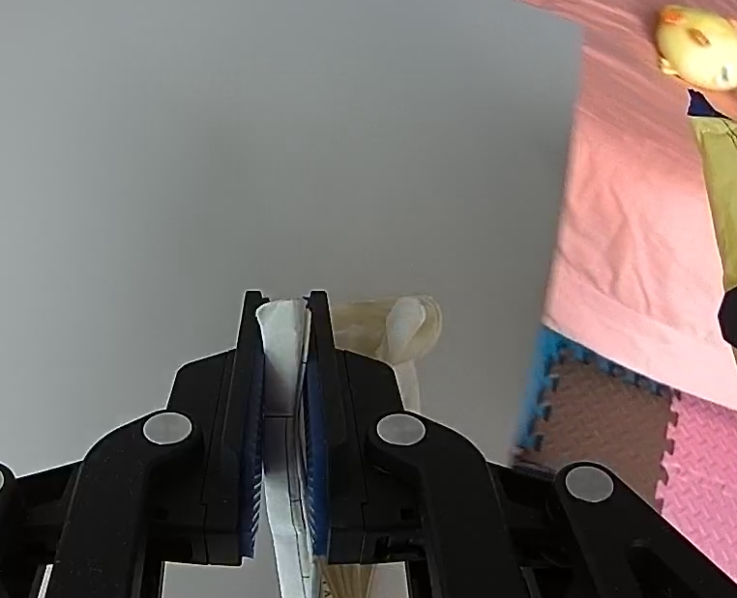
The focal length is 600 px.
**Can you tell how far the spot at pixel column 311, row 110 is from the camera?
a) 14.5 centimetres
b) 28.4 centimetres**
b)

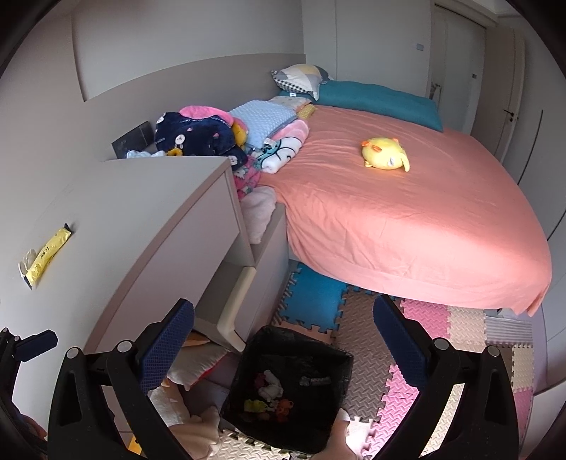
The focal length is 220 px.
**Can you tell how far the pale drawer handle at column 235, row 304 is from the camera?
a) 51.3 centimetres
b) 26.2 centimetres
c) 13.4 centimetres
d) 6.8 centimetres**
a)

